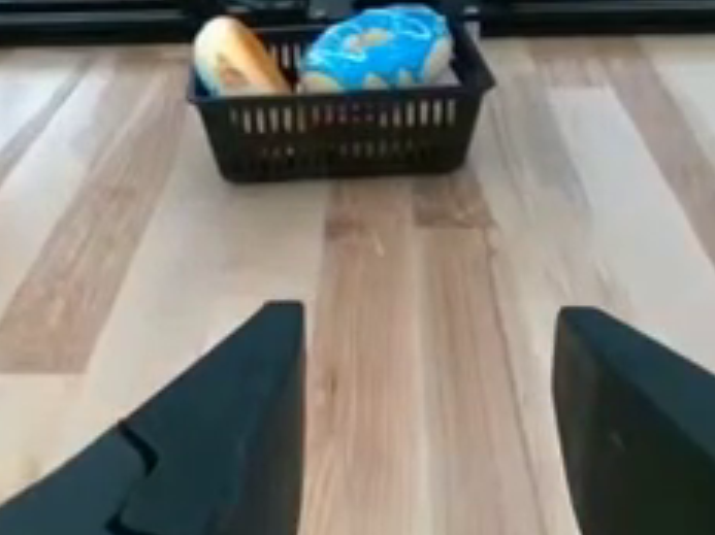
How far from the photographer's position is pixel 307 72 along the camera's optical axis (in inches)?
20.74

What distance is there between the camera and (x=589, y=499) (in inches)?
3.75

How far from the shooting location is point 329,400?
376 millimetres

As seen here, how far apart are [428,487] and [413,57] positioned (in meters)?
0.25

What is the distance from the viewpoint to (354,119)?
508 mm

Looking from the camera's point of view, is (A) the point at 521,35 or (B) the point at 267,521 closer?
(B) the point at 267,521

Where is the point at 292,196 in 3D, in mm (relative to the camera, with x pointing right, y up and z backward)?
(-34, 37, -518)

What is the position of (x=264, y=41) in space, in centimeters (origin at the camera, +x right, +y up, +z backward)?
(-5.6, 13.5, -59.0)

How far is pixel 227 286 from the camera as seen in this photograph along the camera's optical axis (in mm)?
445

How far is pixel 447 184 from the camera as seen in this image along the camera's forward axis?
52.8cm

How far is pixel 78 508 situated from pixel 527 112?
1.865 ft

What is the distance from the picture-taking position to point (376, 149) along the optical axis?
522 mm

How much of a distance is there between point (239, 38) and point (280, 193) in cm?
8.3

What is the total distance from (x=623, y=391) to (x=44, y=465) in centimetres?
30.0

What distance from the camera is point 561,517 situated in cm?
32.4

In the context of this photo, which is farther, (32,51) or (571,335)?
(32,51)

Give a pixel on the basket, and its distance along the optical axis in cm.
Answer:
[338,106], 50.2 cm
